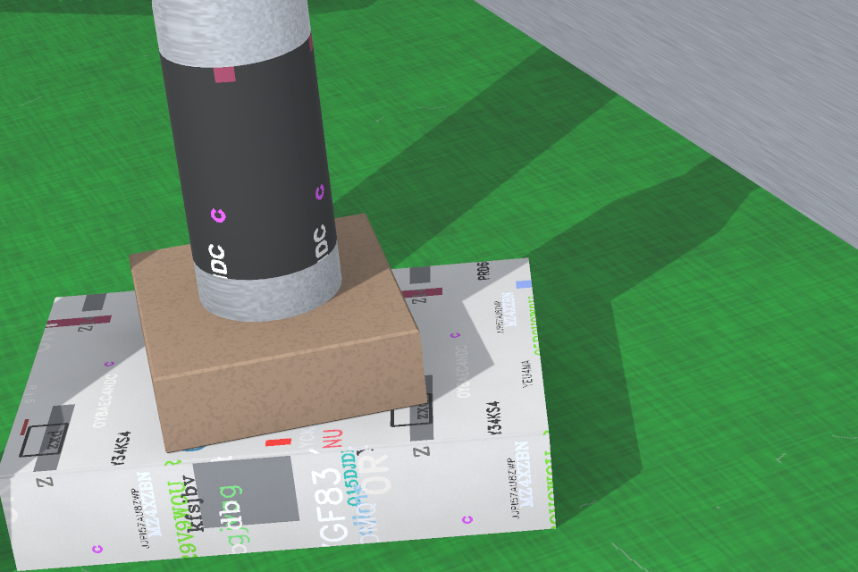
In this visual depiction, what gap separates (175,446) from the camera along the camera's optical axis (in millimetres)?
615

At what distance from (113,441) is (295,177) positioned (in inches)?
3.99

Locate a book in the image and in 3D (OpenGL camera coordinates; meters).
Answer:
(287, 483), at (-0.044, -0.061, -0.616)

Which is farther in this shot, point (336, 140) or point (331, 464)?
point (336, 140)

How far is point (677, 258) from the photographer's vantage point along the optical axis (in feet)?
2.551

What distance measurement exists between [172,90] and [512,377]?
0.141 m

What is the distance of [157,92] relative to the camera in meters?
0.982

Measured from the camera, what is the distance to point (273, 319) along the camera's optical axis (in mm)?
629

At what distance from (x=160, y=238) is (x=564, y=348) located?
20.1 centimetres

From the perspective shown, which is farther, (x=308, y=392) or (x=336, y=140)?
(x=336, y=140)

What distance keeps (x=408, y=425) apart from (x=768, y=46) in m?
2.512

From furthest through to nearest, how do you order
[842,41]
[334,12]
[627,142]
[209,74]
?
1. [842,41]
2. [334,12]
3. [627,142]
4. [209,74]

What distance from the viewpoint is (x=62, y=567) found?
63.0 cm

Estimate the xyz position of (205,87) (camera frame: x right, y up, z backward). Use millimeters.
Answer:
(-67, 59, -594)

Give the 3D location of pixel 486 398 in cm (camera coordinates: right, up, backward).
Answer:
(1.8, -3.5, -62.9)

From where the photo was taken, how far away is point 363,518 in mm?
622

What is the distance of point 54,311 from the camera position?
0.708 m

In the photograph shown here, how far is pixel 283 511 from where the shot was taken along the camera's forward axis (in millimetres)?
621
